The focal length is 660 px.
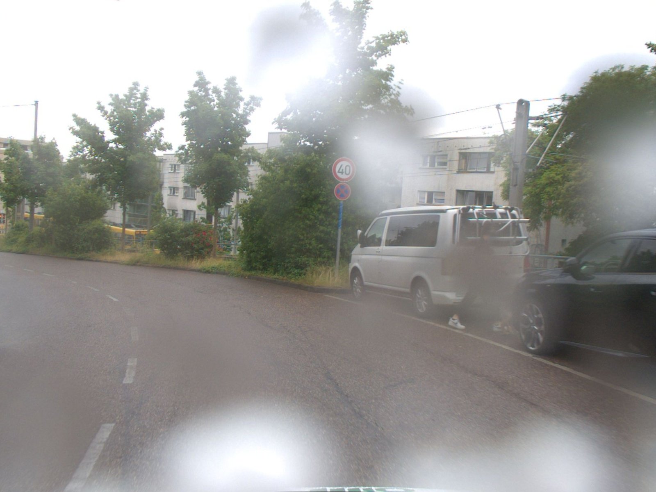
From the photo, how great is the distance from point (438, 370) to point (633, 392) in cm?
208

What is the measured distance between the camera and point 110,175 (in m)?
31.2

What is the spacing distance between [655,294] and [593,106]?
2965 centimetres

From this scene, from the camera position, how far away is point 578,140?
36.4 metres

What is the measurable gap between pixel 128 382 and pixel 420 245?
255 inches

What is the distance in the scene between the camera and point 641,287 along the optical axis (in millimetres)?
6711

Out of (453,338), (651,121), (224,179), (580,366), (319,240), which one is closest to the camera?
(580,366)

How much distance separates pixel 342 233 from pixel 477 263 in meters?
7.15

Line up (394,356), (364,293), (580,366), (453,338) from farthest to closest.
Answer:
1. (364,293)
2. (453,338)
3. (394,356)
4. (580,366)

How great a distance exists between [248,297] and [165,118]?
1810 centimetres

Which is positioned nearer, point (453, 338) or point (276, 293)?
point (453, 338)

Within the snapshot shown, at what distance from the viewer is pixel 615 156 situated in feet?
102

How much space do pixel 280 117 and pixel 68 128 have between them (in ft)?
58.3

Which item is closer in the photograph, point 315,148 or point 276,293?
point 276,293

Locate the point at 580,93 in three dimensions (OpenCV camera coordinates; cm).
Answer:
(1289, -743, 3378)

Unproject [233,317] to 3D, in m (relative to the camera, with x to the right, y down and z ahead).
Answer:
(-1.78, 1.29, 12.40)

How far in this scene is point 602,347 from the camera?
7406mm

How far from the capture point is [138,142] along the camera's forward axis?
32.6 m

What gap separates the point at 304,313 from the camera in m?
12.9

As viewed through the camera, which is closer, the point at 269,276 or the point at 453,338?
the point at 453,338

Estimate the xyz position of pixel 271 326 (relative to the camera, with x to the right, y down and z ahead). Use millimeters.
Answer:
(-970, 1316, 11336)

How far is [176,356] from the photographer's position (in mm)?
8609

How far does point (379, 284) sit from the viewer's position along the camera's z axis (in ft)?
45.5
